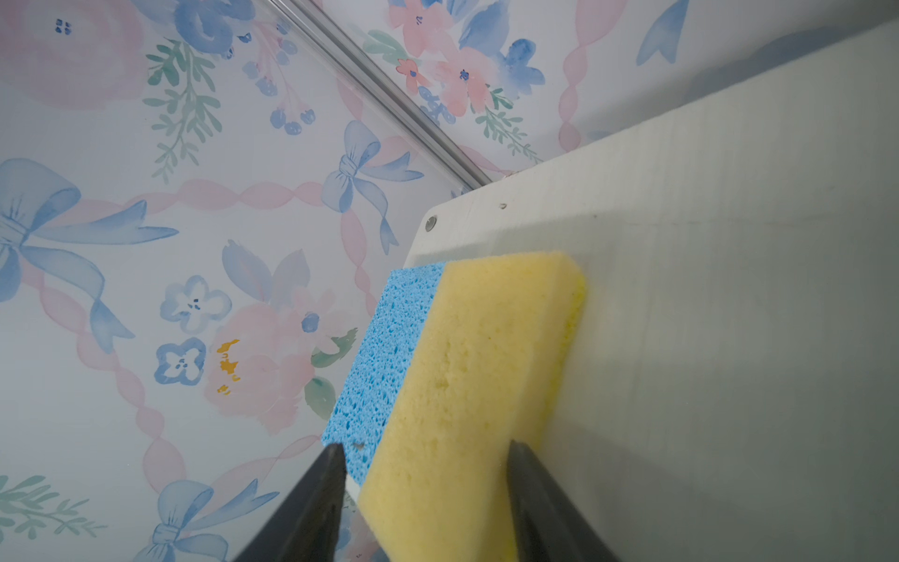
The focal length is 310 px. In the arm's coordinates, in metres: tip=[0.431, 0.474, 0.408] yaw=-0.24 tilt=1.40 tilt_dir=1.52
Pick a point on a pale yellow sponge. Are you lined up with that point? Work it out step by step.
Pale yellow sponge: pixel (479, 391)
Spot straight below the gripper: (463, 476)
Offset right in the picture: about 0.012 m
Offset up in the picture: about 0.022 m
Picture right, in the arm's axes = (cos(yaw), sin(yaw)) = (cos(-0.24), sin(-0.24)) = (0.971, -0.238)
Picture up, in the arm's axes = (-sin(yaw), cos(yaw)) = (0.238, 0.971)
Move = offset right * picture right + offset up * picture up = 0.012 * (0.971, -0.238) + 0.022 * (0.238, 0.971) = (0.017, 0.019) m
Goal = tip + move = (0.431, 0.474) + (0.017, 0.019) = (0.448, 0.493) m
Distance to move = sqrt(0.017^2 + 0.019^2) = 0.025 m
Lined up (within 0.02 m)? 0.025 >= 0.02, so no
